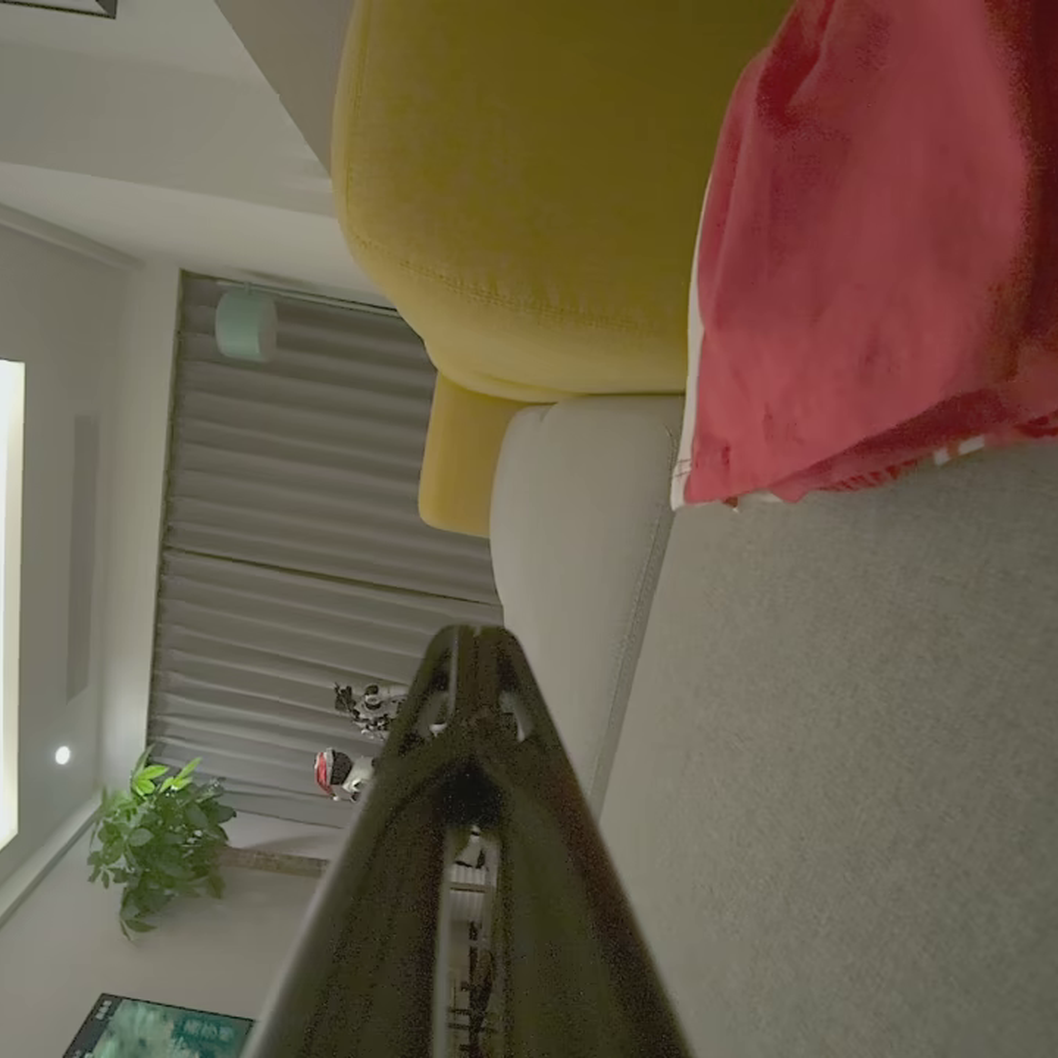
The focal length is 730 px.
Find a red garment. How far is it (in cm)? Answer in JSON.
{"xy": [892, 235], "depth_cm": 16.6}
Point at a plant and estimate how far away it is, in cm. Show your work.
Position in the image: (160, 845)
Edge pixels: (92, 834), (220, 855)
Span in pixels = √((220 - 92)² + (855 - 834)²) = 130 px
Real span ≈ 60.6 cm
Depth = focal length · real span / span in pixels = 730 · 60.6 / 130 = 340.3 cm
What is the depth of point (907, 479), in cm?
22.6
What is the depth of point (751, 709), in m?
0.296
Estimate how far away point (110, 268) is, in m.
3.440
